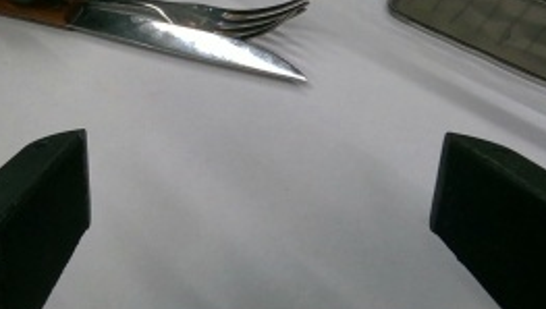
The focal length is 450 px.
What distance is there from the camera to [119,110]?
16.7 cm

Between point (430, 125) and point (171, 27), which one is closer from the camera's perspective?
point (430, 125)

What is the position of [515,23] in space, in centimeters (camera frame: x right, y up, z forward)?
(8.9, 4.9, 17.5)

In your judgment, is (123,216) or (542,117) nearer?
(123,216)

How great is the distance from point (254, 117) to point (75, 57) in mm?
84

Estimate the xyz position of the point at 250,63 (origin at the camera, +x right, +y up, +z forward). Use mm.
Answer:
(-10, 37, 183)

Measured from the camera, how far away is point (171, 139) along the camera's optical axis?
16.1 cm

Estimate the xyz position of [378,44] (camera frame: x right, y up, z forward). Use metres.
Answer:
(0.044, 0.047, 0.194)

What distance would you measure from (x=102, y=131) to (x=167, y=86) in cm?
3.1

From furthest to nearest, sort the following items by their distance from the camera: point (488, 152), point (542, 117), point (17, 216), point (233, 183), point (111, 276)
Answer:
point (542, 117)
point (233, 183)
point (111, 276)
point (488, 152)
point (17, 216)

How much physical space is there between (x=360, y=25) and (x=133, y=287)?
0.141m

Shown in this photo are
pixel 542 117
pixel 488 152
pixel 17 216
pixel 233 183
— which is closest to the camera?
pixel 17 216

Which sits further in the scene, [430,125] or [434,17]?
[434,17]

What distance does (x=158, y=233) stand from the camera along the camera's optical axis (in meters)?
0.140

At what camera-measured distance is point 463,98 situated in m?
0.178

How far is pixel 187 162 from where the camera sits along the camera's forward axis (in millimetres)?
156

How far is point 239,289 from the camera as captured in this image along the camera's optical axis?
132 mm

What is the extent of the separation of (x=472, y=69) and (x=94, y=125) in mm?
149

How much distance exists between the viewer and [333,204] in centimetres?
14.9

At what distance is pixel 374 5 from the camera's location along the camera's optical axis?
0.209 m

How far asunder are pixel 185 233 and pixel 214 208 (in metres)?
0.012

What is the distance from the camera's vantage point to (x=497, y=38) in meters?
0.183

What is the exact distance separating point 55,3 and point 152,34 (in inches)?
1.99
